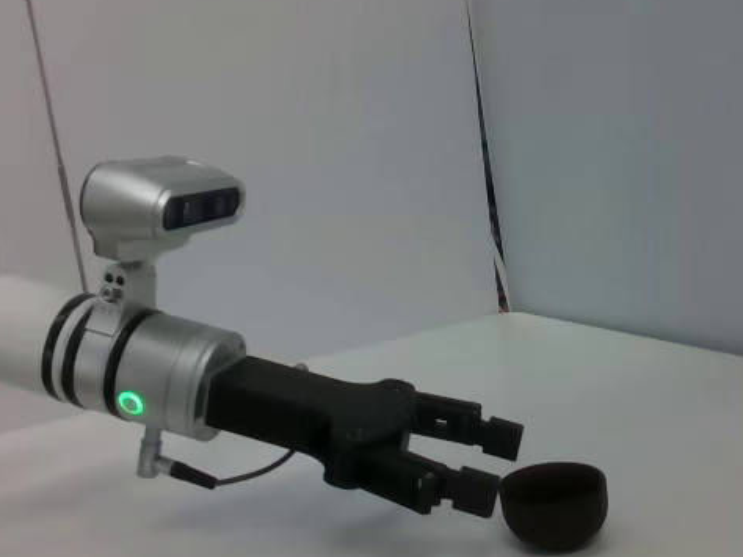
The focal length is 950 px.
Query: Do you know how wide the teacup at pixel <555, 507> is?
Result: I'd estimate 4.8 centimetres.
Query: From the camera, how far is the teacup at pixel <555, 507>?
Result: It's 42.5 centimetres away.
